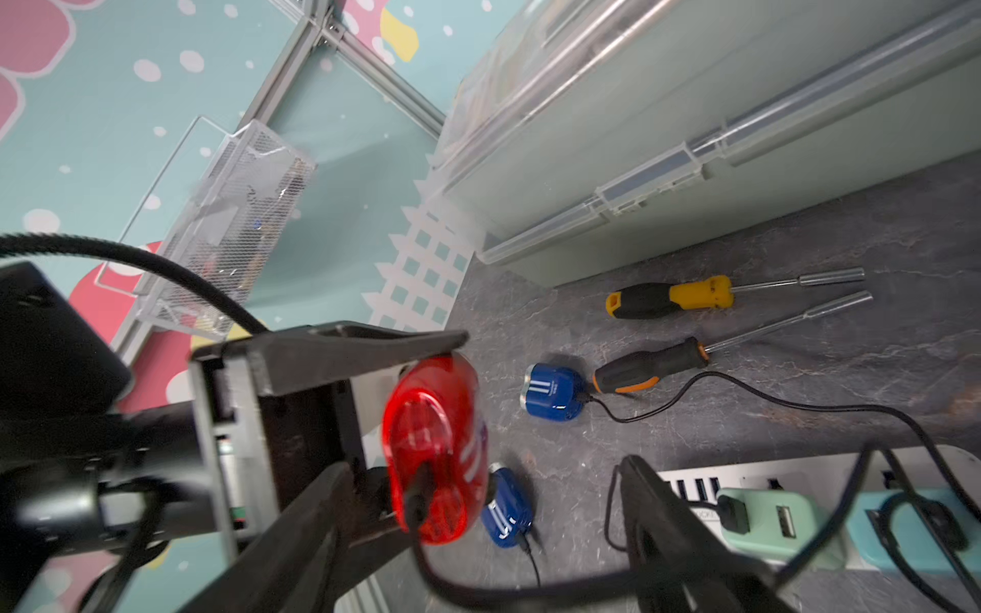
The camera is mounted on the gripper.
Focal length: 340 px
How deep is the yellow-handled screwdriver at pixel <645, 301> relative to the fingertips, in the gripper's pointing direction (cm)? A rough figure will do. Don't use digits. twenty-three centimetres
Please say whether the yellow-handled screwdriver at pixel <645, 301> lies to the right of the robot's hand. Reply YES or NO. YES
